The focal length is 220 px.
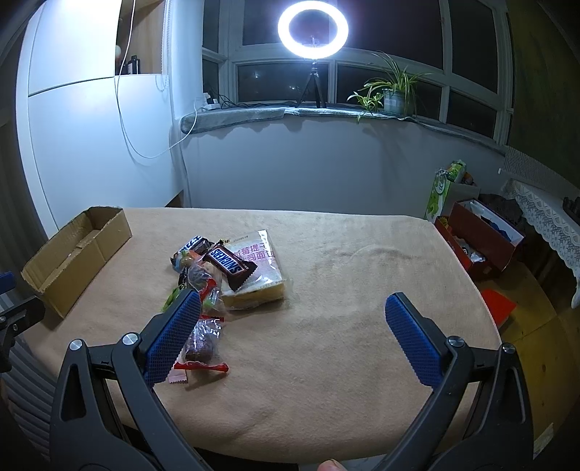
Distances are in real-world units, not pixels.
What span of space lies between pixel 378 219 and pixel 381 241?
79 mm

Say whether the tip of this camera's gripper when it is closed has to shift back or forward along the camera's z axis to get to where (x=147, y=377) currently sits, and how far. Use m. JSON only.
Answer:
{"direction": "back", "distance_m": 0.077}

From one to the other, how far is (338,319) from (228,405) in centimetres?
16.2

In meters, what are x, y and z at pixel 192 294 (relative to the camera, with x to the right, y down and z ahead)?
(-0.049, 0.033, 0.101)

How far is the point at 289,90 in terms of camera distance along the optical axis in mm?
1344

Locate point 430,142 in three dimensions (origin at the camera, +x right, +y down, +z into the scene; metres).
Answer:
(0.569, -0.353, 0.735)

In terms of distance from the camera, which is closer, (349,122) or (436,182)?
(349,122)

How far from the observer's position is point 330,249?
0.370 m

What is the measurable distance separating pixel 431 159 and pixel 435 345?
0.953 meters

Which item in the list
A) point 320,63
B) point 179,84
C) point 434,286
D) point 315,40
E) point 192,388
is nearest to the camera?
point 192,388

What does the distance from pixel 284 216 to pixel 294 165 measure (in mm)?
434

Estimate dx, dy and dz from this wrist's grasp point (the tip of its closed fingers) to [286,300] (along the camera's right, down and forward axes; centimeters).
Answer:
(-0.7, 5.6, 15.1)

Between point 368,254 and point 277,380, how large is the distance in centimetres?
24.9

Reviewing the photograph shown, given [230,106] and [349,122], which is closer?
[349,122]

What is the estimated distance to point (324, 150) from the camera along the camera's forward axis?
796 mm

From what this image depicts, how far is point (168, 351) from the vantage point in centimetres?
7.0

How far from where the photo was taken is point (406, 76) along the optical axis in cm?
59.8

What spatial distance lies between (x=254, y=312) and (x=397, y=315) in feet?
0.669

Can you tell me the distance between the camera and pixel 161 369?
2.45 inches

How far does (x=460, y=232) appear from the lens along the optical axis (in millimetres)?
655

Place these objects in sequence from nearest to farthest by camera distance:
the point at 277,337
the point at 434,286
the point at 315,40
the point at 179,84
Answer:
the point at 277,337
the point at 434,286
the point at 315,40
the point at 179,84

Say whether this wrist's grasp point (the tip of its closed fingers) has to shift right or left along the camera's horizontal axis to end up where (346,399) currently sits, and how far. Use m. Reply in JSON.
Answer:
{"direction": "right", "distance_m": 0.053}

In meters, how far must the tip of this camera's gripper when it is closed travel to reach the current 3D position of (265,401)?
0.138

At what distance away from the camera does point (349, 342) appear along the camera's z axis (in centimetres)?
22.5

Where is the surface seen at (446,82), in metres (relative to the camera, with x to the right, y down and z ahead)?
(1.188, -1.119, 1.110)

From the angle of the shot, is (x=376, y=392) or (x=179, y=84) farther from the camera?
(x=179, y=84)

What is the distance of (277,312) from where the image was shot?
0.264 metres
